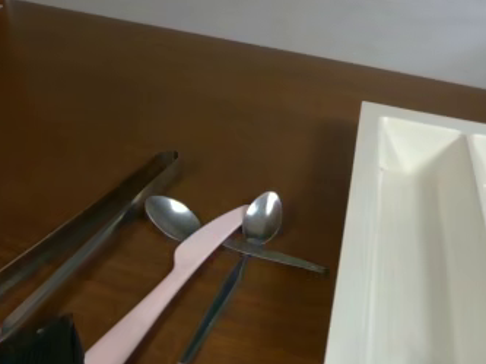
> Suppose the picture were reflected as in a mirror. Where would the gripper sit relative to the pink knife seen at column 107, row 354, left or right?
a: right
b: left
b
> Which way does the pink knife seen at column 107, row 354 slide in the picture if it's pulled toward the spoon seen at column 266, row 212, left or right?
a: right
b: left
a
